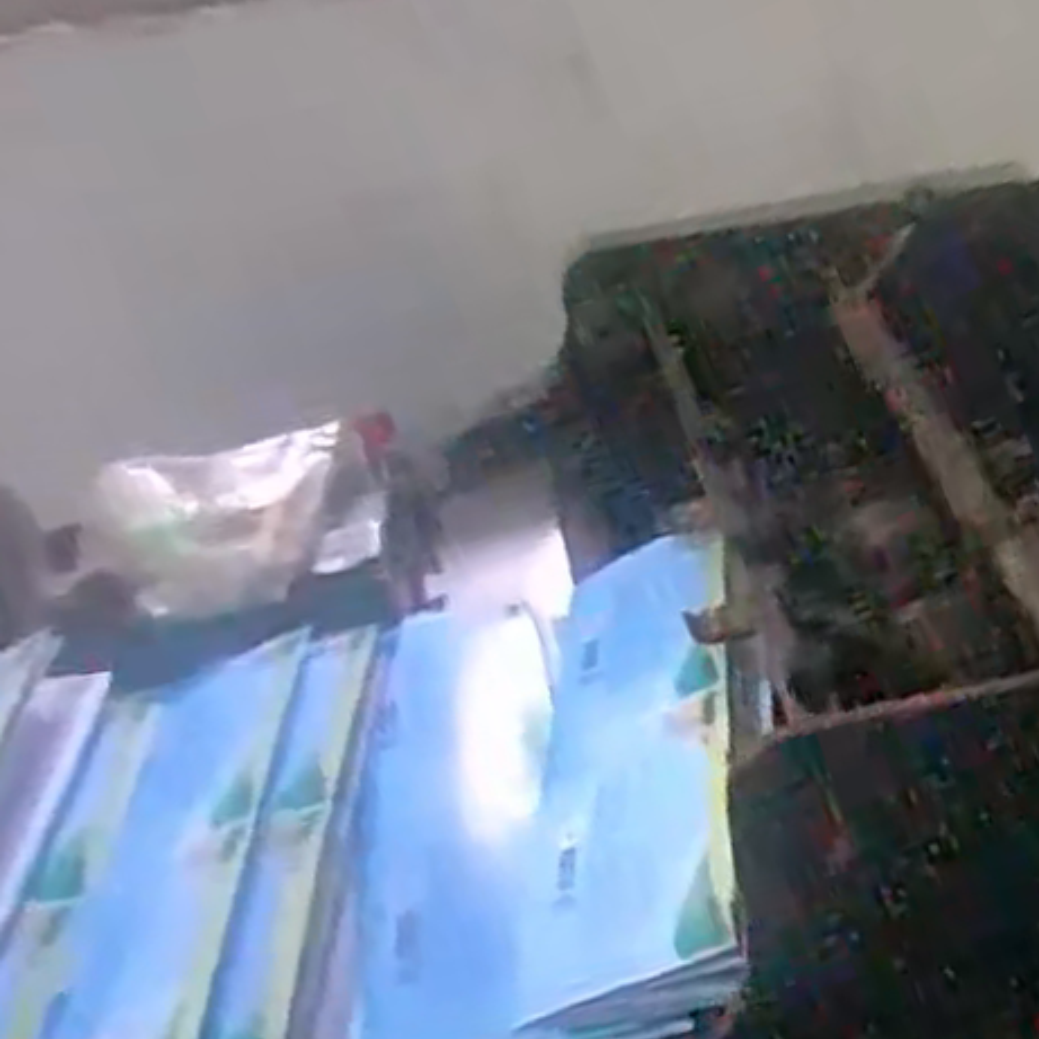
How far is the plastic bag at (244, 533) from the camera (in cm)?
92.1
